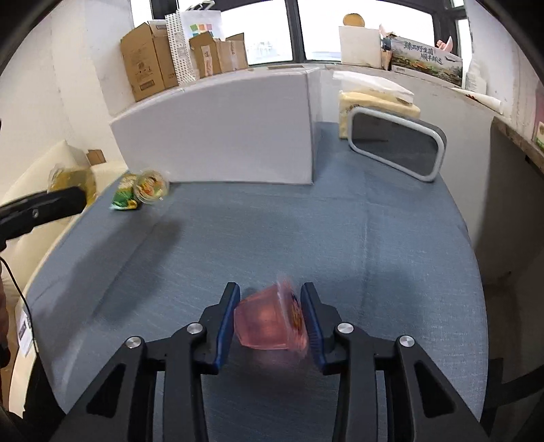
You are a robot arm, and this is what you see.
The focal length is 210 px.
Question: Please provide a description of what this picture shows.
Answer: A robotic gripper with dark fingers is positioned around a small pinkish-red object on a blue-grey table, with a large white box, a dark tray and various other items further back.

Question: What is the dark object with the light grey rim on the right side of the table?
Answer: It appears to be a dark tray or container with a light grey rim.

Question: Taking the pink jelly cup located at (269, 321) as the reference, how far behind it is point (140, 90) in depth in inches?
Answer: 22.6 inches

